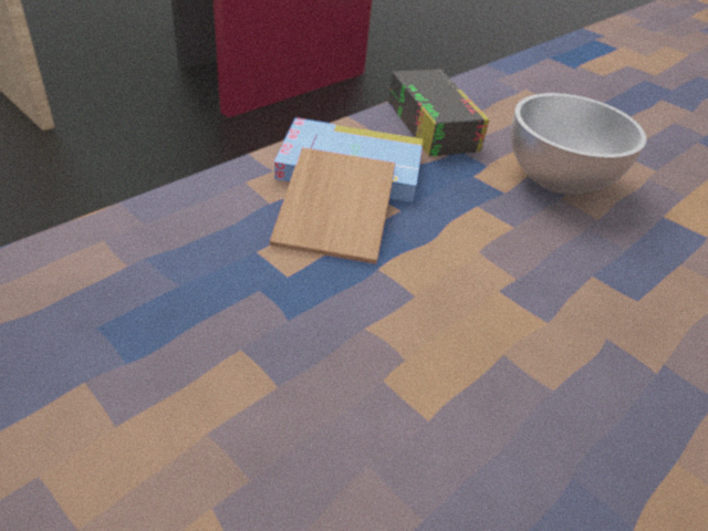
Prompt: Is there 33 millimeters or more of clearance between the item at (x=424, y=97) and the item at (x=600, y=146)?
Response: No.

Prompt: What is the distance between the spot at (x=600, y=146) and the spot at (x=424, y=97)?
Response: 135 millimeters.

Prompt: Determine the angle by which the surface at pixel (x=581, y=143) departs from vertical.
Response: 35 degrees.

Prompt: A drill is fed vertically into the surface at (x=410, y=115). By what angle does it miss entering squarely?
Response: 90 degrees.

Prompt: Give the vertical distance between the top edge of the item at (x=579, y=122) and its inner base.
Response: 44 millimeters.

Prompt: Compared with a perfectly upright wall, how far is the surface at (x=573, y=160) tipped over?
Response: 3 degrees.

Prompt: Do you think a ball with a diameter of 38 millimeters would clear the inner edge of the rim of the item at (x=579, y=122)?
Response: Yes.

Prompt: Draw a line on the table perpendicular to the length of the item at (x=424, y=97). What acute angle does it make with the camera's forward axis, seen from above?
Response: 72 degrees.

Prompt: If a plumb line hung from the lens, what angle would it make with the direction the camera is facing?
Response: 49 degrees.

